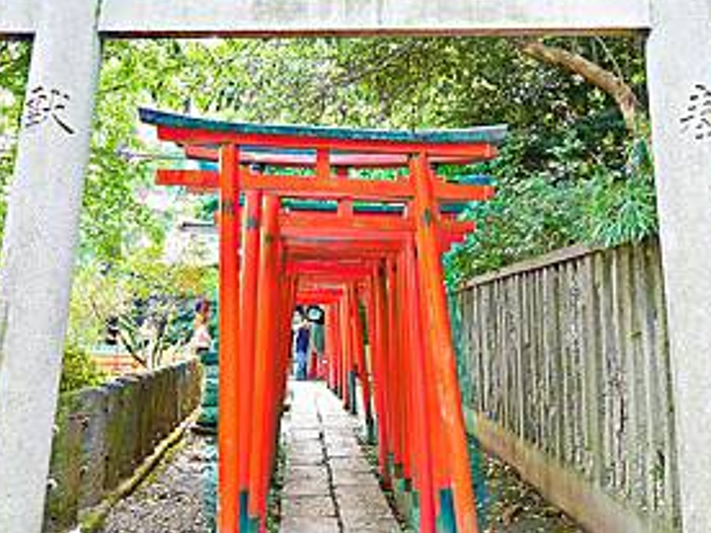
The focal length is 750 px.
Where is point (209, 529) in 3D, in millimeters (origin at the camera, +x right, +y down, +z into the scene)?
(-1146, 2057, 6128)

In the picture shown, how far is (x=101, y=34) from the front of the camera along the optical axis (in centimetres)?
328

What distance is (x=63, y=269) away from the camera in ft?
10.1

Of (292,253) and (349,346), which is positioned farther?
(349,346)

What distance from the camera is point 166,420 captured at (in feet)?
33.0

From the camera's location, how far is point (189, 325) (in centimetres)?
1780

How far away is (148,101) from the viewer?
31.9ft

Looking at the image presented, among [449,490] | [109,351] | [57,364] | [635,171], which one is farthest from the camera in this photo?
[109,351]

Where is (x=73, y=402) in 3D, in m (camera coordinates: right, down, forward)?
(-2.25, 1.07, 6.13)

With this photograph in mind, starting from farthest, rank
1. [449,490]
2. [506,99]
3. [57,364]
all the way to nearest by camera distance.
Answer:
[506,99]
[449,490]
[57,364]

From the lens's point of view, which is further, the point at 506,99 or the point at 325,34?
the point at 506,99

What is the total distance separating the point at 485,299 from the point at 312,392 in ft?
32.8

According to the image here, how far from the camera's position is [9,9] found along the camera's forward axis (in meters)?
3.24

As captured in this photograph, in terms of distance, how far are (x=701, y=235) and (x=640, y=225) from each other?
1.78 metres

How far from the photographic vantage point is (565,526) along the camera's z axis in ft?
20.2

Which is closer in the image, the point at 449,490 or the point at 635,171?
the point at 449,490

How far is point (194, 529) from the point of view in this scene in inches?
242

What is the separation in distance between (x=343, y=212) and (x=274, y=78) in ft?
14.1

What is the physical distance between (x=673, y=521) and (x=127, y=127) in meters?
7.41

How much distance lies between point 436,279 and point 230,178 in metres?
1.42

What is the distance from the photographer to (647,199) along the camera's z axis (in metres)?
4.64

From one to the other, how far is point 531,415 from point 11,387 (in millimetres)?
5399

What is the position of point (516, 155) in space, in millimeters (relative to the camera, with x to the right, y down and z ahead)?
(1954, -1361, 8926)
